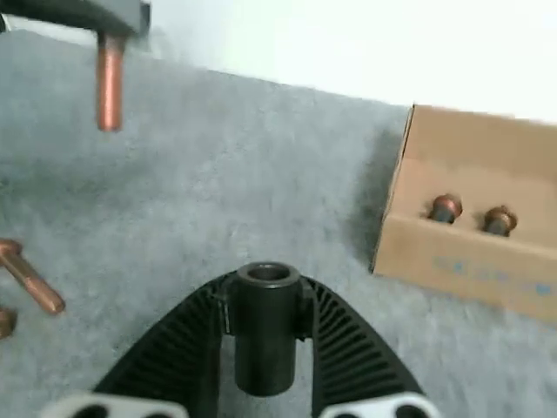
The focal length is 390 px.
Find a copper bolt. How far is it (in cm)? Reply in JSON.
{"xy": [109, 45], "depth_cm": 14.2}
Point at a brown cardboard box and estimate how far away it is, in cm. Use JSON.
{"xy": [490, 160], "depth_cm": 33.1}
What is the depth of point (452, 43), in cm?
38.2
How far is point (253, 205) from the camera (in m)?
0.307
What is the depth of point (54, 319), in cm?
23.1
